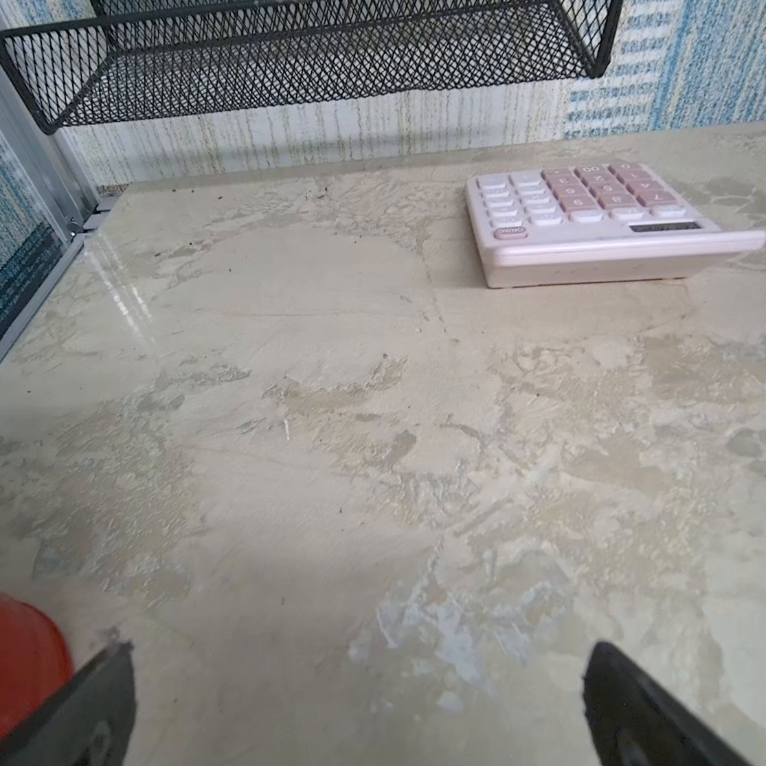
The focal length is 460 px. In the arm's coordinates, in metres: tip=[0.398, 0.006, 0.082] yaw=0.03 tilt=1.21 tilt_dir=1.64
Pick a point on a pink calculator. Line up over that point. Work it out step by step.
Pink calculator: at (596, 221)
Where the gripper would land: (384, 724)
Error right in the image ≈ 0.125 m
Error up in the image ≈ 0.207 m
Image right, in the arm's axes = (cos(yaw), sin(yaw)) = (cos(0.03), sin(0.03)) = (1.000, 0.030)
Image up, in the arm's axes = (-sin(yaw), cos(yaw)) = (-0.030, 1.000)
Move = error right · image right + error up · image up = 0.125 · (1.000, 0.030) + 0.207 · (-0.030, 1.000) = (0.119, 0.211) m
Goal = tip + move = (0.398, 0.006) + (0.119, 0.211) = (0.517, 0.217) m
Distance to move = √(0.119² + 0.211²) = 0.242 m
Lined up before the move (within 0.02 m)? 0.242 ≥ 0.02, so no
